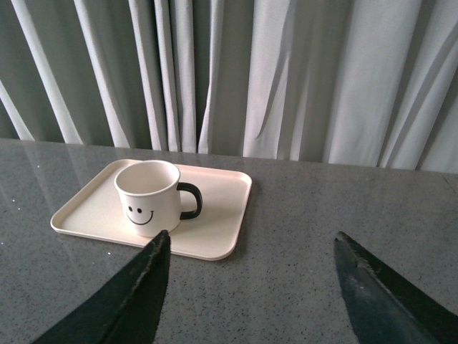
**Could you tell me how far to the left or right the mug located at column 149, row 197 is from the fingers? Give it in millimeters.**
115 mm to the left

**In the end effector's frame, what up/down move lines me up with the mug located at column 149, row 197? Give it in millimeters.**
146 mm down

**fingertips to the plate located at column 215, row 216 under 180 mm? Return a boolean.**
false

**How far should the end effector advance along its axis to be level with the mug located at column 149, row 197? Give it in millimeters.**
about 237 mm

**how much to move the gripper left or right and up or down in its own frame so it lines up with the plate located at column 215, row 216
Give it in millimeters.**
32 mm to the left, 226 mm down

